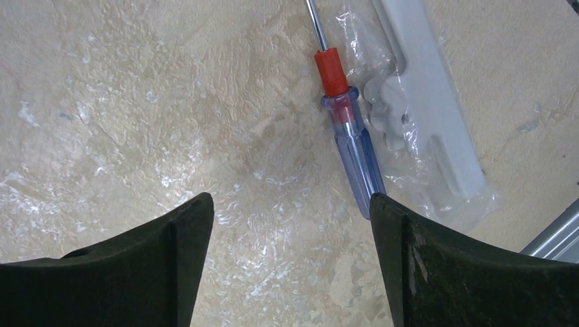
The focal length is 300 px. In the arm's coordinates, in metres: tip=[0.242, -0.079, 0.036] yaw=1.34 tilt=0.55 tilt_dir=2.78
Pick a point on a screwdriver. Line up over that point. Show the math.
Screwdriver: pixel (341, 98)
Where the gripper would land: (288, 174)
Gap right in the image ≈ 0.027 m
Gap up in the image ≈ 0.047 m
Image right, in the arm's axes = (cos(yaw), sin(yaw)) = (cos(1.34), sin(1.34)) = (0.229, 0.973)
Image up, in the arm's axes = (-sin(yaw), cos(yaw)) = (-0.973, 0.229)
Move = gap right · image right + gap up · image up = 0.027 · (0.229, 0.973) + 0.047 · (-0.973, 0.229) = (-0.040, 0.037) m
New position = tip + move = (0.242, -0.079) + (-0.040, 0.037) = (0.202, -0.042) m
Length of the move = √((-0.040)² + 0.037²) = 0.054 m
Lined up to begin with (within 0.02 m)? 0.054 ≥ 0.02, so no
